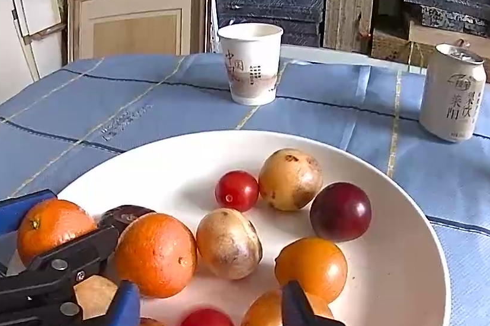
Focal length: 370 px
Query: If a cursor that belongs on the paper cup at <249, 63> sat on the dark red plum at <339, 210> instead, which way would it be off, left or right?
Result: right
Query: If the arm adds an item to the left end of the row formed by the pale brownish fruit at <227, 242> and the orange fruit at <310, 267>, which one does it go next to, the orange fruit at <310, 267> or the pale brownish fruit at <227, 242>?
Result: the pale brownish fruit
Query: Which way do you tap the pale brownish fruit at <227, 242>, right or left in this view, to open the gap between it and the orange fruit at <310, 267>?
Result: left
Query: If a scanner read the photo column by column starting from the left, which would it reach first: the paper cup at <249, 63> or the dark red plum at <339, 210>?
Result: the paper cup
